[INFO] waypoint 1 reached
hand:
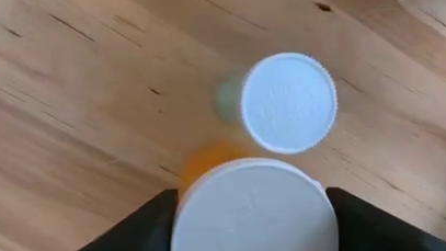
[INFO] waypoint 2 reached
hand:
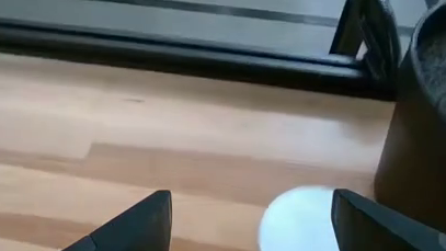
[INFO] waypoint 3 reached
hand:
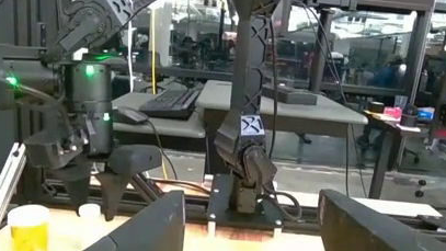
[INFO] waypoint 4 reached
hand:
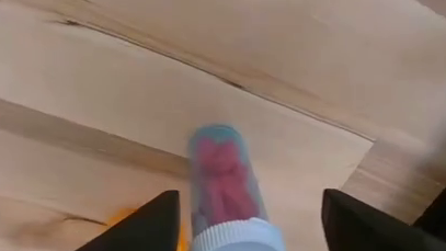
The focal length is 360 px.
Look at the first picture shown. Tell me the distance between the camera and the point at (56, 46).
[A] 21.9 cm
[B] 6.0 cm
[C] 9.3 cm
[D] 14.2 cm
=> D
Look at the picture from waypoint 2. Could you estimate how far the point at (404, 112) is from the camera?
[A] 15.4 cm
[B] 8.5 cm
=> A
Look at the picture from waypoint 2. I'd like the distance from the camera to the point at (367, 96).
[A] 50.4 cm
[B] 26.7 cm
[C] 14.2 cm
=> B
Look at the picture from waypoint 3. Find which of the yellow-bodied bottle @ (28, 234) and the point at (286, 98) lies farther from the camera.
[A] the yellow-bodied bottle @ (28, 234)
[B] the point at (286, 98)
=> B
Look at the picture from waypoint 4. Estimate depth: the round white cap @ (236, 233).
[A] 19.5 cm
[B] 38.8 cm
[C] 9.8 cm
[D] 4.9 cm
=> C
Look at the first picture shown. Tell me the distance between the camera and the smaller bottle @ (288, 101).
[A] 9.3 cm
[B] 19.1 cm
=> A
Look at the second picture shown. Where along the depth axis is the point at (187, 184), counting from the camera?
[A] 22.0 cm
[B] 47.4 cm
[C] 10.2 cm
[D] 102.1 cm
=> A
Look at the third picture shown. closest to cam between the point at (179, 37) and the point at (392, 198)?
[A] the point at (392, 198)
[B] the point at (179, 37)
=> A
